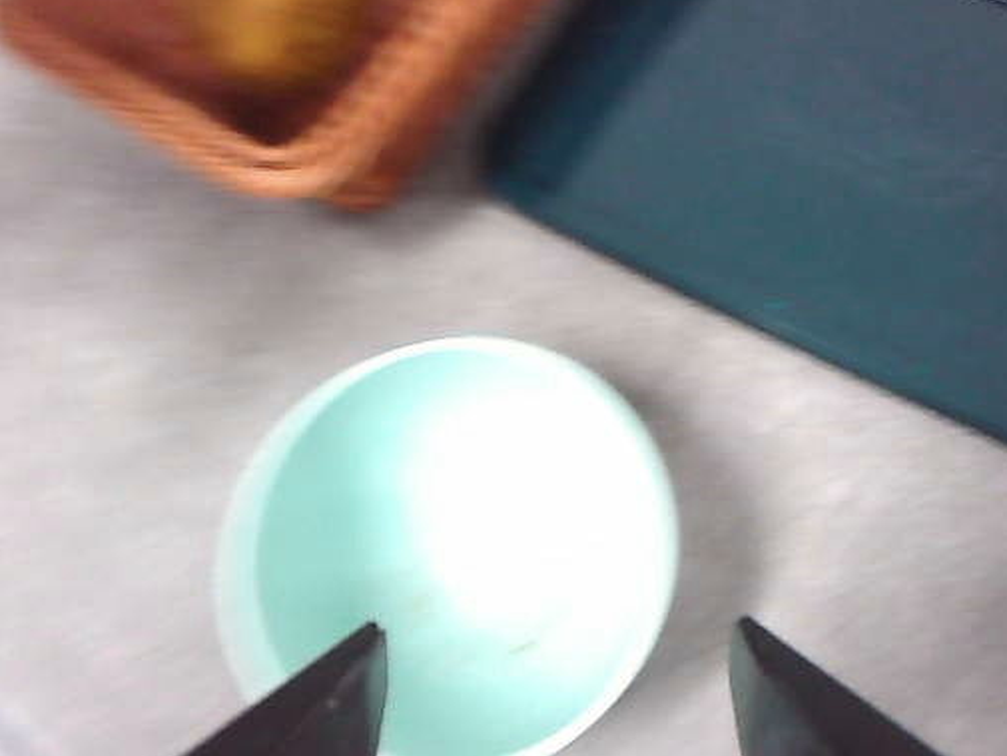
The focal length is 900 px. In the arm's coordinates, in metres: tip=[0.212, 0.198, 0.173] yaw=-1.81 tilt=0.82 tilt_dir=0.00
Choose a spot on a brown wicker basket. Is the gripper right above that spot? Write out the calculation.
Brown wicker basket: at (98, 22)
Where the gripper would land: (687, 747)
Gap right in the image ≈ -0.221 m
Gap up in the image ≈ 0.282 m
Image right, in the arm's axes = (cos(yaw), sin(yaw)) = (cos(-1.81), sin(-1.81)) = (-0.237, -0.972)
Image up, in the arm's axes = (-sin(yaw), cos(yaw)) = (0.972, -0.237)
Move = gap right * image right + gap up * image up = -0.221 * (-0.237, -0.972) + 0.282 * (0.972, -0.237) = (0.326, 0.148) m
Goal = tip + move = (0.212, 0.198) + (0.326, 0.148) = (0.538, 0.346) m
Length of the move = sqrt(0.326^2 + 0.148^2) = 0.358 m
Lined up (within 0.02 m)? 0.358 >= 0.02, so no
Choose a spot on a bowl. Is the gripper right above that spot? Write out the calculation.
Bowl: at (467, 495)
Where the gripper would land: (687, 747)
Gap right in the image ≈ -0.068 m
Gap up in the image ≈ 0.080 m
Image right, in the arm's axes = (cos(yaw), sin(yaw)) = (cos(-1.81), sin(-1.81)) = (-0.237, -0.972)
Image up, in the arm's axes = (-sin(yaw), cos(yaw)) = (0.972, -0.237)
Move = gap right * image right + gap up * image up = -0.068 * (-0.237, -0.972) + 0.080 * (0.972, -0.237) = (0.094, 0.047) m
Goal = tip + move = (0.212, 0.198) + (0.094, 0.047) = (0.306, 0.245) m
Length of the move = sqrt(0.094^2 + 0.047^2) = 0.105 m
Lined up (within 0.02 m)? 0.105 >= 0.02, so no
